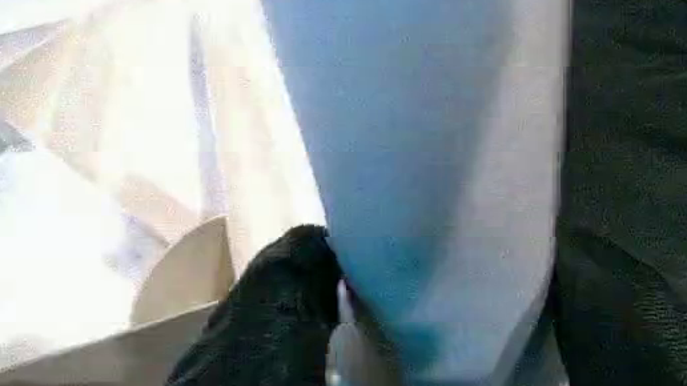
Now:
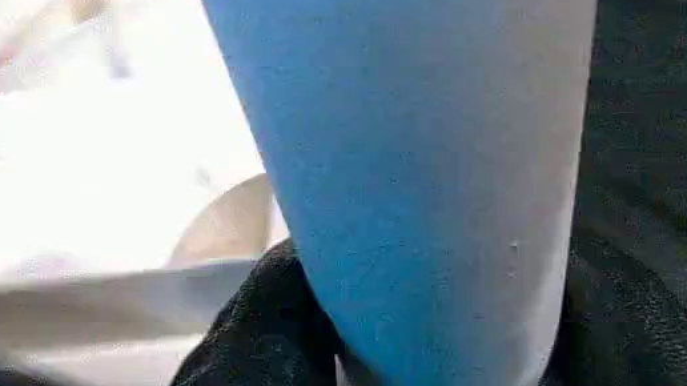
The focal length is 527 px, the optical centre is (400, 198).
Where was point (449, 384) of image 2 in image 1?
moved
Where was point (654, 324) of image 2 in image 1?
on the gripper
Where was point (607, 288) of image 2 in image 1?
on the gripper
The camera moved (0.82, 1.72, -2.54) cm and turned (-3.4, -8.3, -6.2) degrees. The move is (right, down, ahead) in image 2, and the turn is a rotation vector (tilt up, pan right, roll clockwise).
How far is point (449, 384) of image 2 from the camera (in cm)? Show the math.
Match in image 1: it moved, so can't triangulate
Estimated depth: about 8.1 cm
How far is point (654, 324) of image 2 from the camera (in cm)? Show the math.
Match in image 1: it moves with the camera, so can't triangulate
Estimated depth: about 7.3 cm
